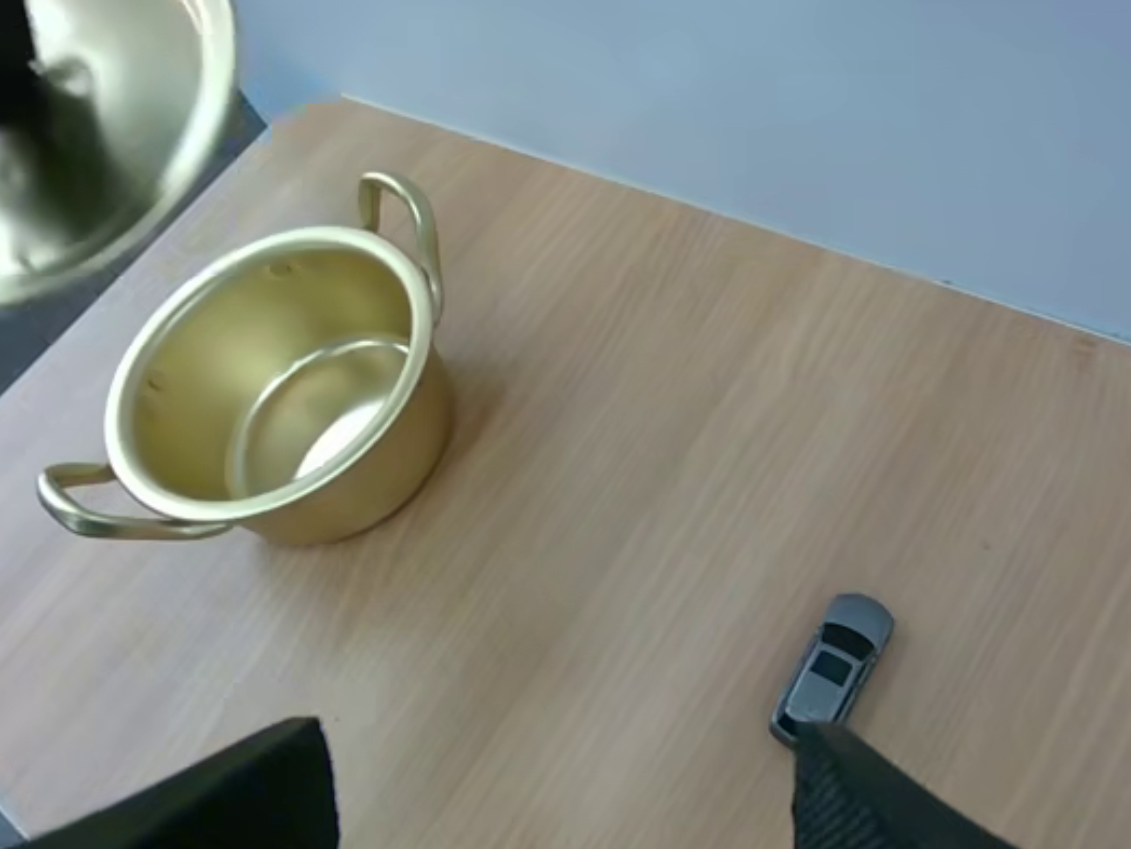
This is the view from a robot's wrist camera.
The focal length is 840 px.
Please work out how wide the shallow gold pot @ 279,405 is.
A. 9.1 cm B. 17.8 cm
B
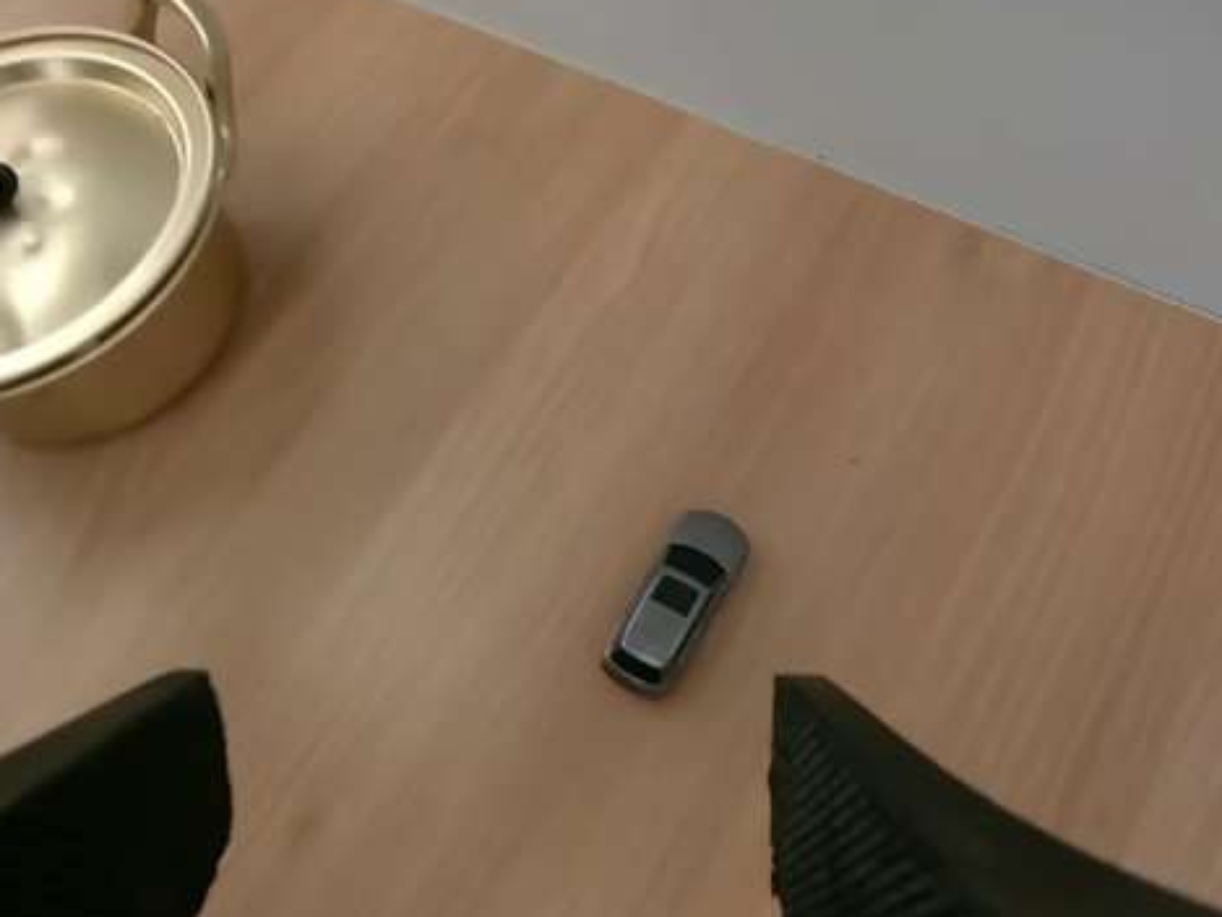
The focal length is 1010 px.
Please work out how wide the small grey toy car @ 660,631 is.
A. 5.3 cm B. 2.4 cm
B
